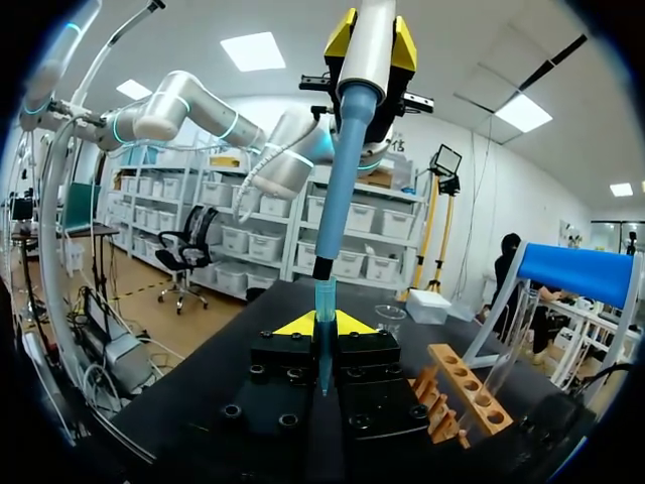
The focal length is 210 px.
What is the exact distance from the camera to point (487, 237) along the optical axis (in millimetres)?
2218

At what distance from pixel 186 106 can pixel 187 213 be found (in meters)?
2.198

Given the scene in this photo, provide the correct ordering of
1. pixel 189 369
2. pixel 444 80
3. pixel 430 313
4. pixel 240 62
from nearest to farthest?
pixel 189 369, pixel 430 313, pixel 444 80, pixel 240 62

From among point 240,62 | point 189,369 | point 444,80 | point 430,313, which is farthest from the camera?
point 240,62

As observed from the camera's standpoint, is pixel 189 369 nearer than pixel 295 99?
Yes

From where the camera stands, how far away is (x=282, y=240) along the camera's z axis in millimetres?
2003

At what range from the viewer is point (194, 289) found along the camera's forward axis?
6.518ft

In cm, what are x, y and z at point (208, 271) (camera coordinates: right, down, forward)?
(-127.1, 38.6, 200.5)

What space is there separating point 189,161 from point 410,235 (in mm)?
2493

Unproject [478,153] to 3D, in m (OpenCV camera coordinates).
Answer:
(2.056, -1.112, 2.195)

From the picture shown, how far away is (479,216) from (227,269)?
9.969 feet

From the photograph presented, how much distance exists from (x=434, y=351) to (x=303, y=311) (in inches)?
13.83

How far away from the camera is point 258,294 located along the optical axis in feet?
5.960

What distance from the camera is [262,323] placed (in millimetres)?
407

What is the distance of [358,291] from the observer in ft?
7.017

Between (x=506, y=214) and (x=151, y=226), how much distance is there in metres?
4.815

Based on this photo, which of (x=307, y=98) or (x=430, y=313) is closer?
(x=430, y=313)

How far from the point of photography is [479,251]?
7.314 ft

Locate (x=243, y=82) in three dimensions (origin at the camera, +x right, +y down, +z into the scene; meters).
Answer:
(-1.104, -2.031, 2.117)

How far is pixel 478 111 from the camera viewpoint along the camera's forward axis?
1.730 m

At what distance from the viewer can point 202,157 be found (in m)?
2.148

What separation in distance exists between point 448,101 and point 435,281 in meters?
2.033

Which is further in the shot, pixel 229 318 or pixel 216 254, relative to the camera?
pixel 216 254
